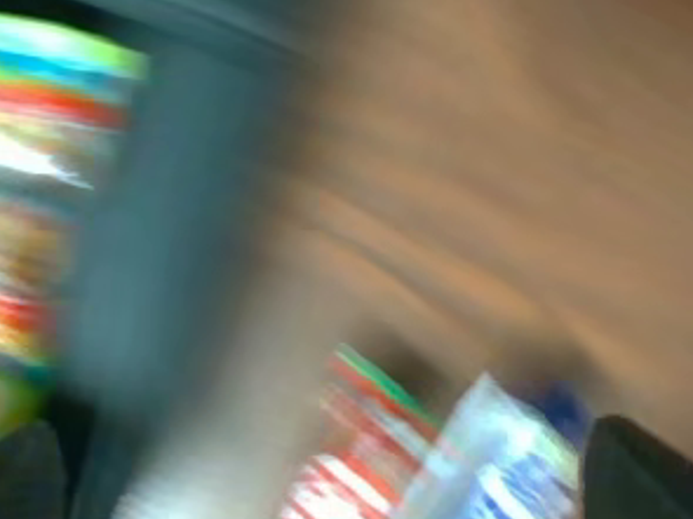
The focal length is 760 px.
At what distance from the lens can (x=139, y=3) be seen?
0.188 m

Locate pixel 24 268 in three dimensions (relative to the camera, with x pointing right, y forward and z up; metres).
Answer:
(-0.115, 0.267, -0.003)

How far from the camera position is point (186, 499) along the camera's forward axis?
29.8 centimetres

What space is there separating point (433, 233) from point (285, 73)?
8.0 centimetres

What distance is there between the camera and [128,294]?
0.281 metres

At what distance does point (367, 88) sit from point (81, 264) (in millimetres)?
124

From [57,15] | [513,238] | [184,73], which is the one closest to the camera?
[57,15]

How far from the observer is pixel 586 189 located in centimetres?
28.6

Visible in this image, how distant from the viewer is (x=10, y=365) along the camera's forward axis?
271 mm

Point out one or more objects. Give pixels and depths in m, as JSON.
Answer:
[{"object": "box wall", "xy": [156, 226], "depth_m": 0.277}, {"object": "red-green bar", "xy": [344, 482], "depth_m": 0.273}, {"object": "blue bar", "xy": [482, 482], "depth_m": 0.275}]

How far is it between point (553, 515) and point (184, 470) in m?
0.141

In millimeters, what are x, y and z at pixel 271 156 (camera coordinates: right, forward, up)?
(-28, 276, 38)

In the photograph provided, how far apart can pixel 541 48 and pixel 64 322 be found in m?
0.203

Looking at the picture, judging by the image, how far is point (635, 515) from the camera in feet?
0.266

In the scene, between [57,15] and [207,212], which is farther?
[207,212]

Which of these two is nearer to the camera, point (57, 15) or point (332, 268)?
point (57, 15)

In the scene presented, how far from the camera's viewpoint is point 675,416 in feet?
0.997

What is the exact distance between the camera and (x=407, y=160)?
28.0cm
